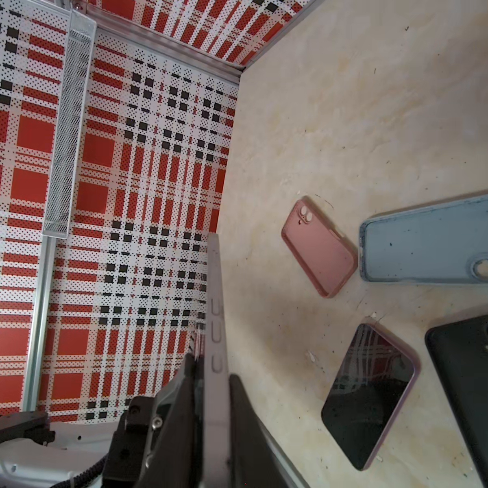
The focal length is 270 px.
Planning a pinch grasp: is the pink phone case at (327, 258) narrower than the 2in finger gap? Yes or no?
no
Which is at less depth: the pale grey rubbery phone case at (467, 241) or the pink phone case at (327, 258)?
The pale grey rubbery phone case.
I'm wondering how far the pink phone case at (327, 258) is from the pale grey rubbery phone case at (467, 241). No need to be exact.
Approximately 16cm.
